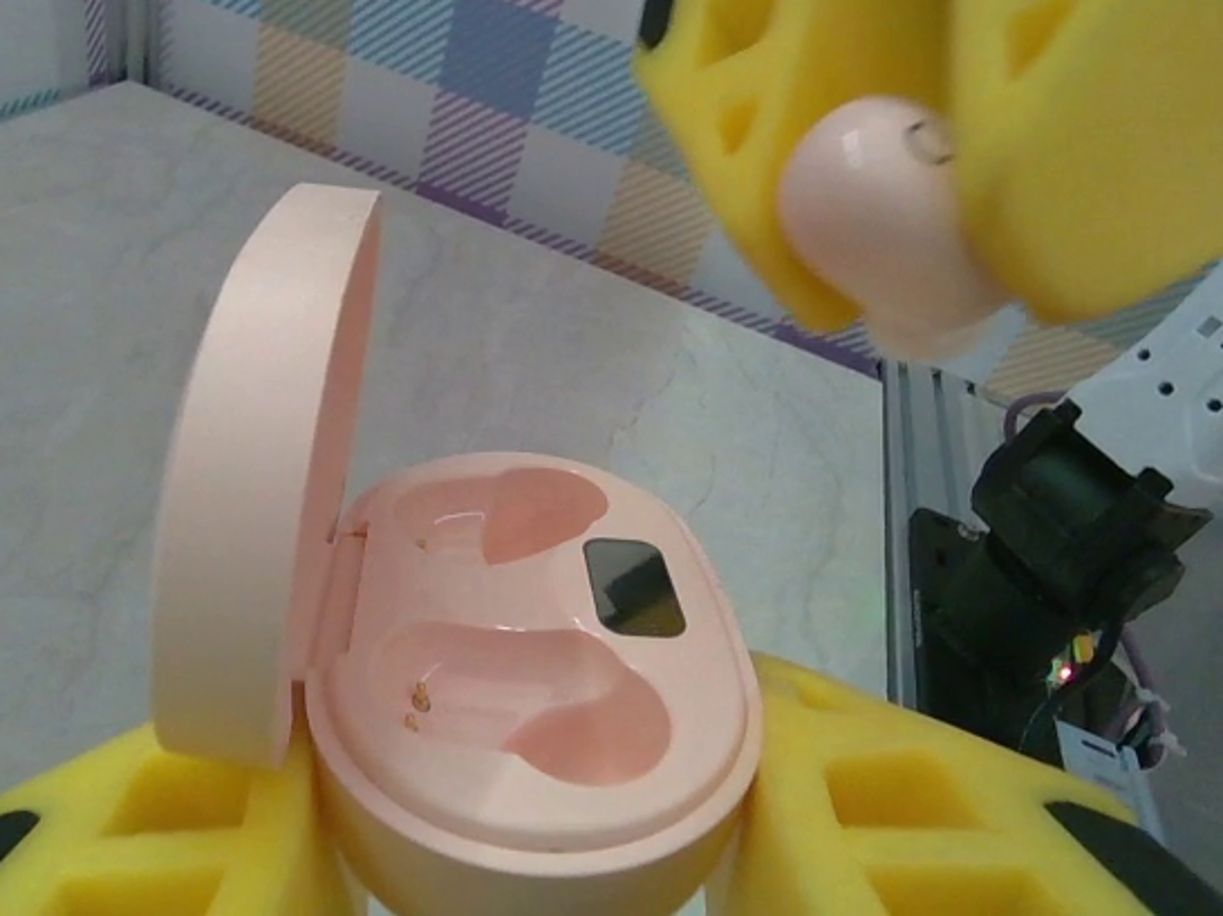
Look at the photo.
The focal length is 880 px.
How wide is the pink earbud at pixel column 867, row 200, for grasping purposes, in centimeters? 1.2 centimetres
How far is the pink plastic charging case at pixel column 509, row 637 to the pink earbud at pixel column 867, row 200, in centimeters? 4.7 centimetres
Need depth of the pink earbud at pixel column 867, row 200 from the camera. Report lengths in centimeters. 6.7 centimetres
